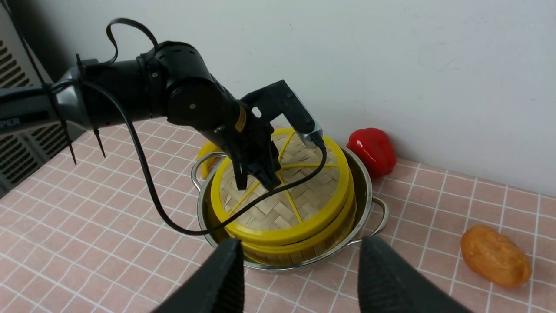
Depth comparison of the lid at pixel (x=295, y=204) and point (x=30, y=21): the farther is point (x=30, y=21).
Taking point (x=39, y=227) as the reference, point (x=114, y=28) is farther away by 0.184 m.
Point (x=325, y=127) sits 0.797 m from the camera.
The range from the camera to the pot at pixel (x=362, y=187) is 0.623 m.
Measured from the camera, point (x=52, y=34) is 1.080 m away.
